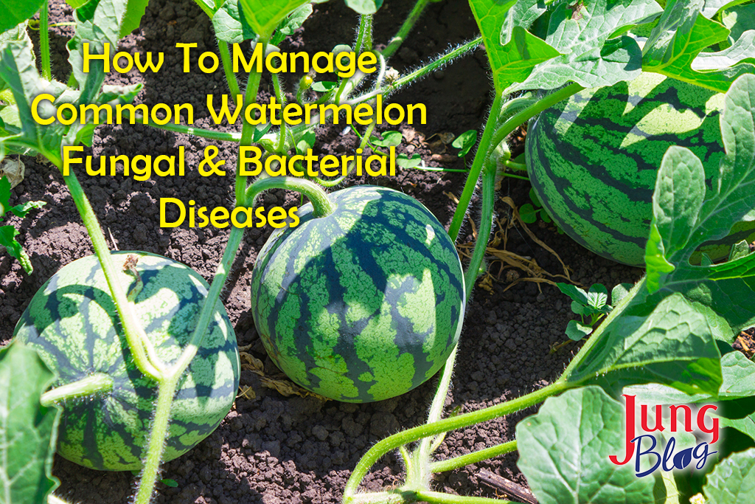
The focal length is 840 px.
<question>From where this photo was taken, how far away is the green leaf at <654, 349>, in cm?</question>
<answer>67.3 centimeters.</answer>
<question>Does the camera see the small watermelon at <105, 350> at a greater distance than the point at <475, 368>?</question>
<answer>No.</answer>
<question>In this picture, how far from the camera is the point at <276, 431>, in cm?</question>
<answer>95.4 centimeters.</answer>
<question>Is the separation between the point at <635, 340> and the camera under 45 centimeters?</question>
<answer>No.</answer>
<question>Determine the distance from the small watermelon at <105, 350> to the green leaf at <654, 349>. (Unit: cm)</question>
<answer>49.4 centimeters.</answer>
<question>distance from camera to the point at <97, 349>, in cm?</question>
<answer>79.5 centimeters.</answer>
